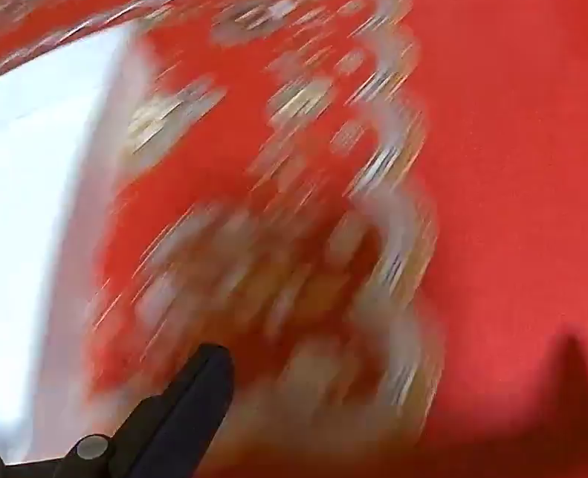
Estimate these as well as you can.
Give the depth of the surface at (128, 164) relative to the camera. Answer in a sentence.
Judging by eye, the surface at (128, 164) is 8.4 inches from the camera.
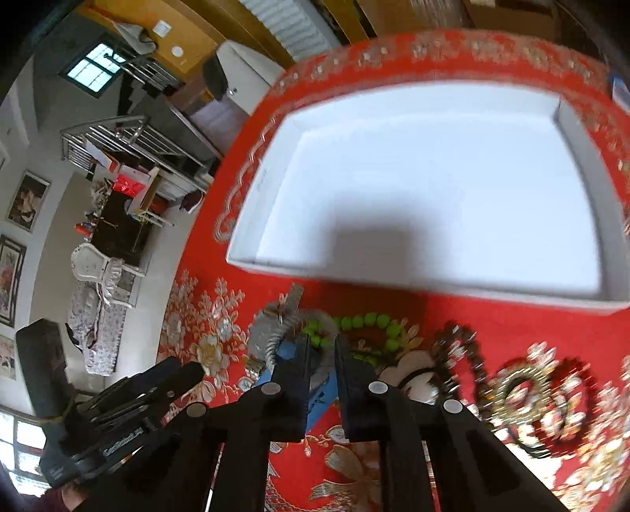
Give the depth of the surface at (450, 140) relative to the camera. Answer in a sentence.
Judging by eye, the surface at (450, 140) is 6.9 inches from the camera.
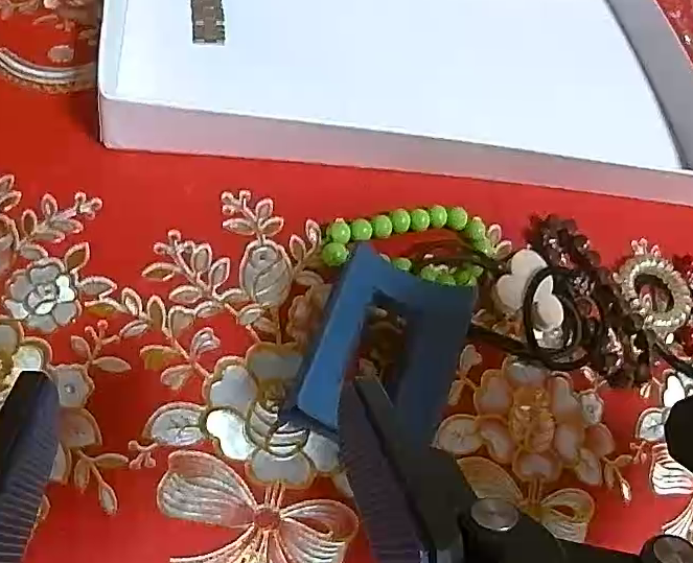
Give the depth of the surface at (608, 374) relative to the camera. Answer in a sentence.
Judging by eye, the surface at (608, 374) is 10.6 inches from the camera.
